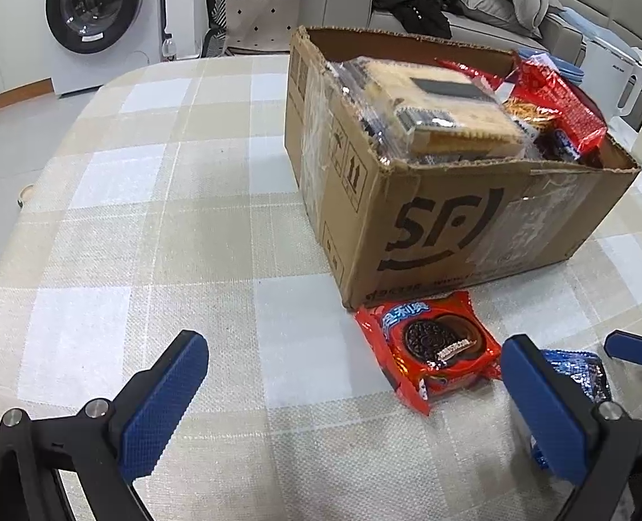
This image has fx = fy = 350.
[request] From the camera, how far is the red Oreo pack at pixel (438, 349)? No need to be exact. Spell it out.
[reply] Eighteen centimetres.
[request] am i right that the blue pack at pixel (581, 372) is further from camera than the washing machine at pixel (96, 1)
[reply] No.
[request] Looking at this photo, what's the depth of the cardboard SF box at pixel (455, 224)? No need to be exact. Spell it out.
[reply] Seventeen centimetres.
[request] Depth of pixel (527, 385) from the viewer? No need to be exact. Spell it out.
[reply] Nine centimetres.
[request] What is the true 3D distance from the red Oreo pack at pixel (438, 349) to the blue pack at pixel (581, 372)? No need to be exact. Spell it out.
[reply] Eight centimetres.
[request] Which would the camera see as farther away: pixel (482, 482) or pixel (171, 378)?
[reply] Pixel (482, 482).
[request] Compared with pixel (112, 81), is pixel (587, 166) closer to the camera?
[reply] Yes.
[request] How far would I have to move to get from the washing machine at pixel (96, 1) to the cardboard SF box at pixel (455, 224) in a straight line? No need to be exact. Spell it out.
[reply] Two hundred eleven centimetres.
